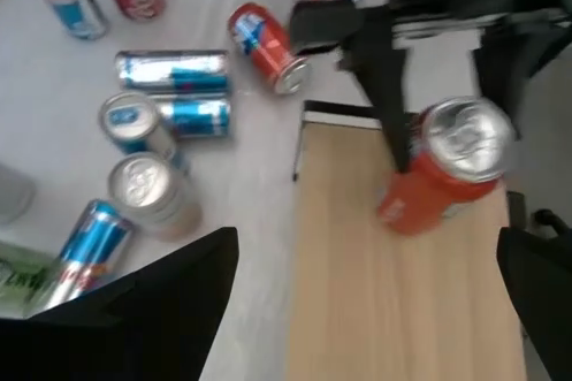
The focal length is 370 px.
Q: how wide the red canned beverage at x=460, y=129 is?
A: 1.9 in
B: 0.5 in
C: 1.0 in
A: A: 1.9 in
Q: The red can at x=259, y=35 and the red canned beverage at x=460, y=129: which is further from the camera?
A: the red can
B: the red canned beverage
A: A: the red can
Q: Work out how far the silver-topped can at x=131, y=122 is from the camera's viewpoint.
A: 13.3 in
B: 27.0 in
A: A: 13.3 in
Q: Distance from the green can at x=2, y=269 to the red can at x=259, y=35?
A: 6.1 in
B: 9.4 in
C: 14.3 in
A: C: 14.3 in
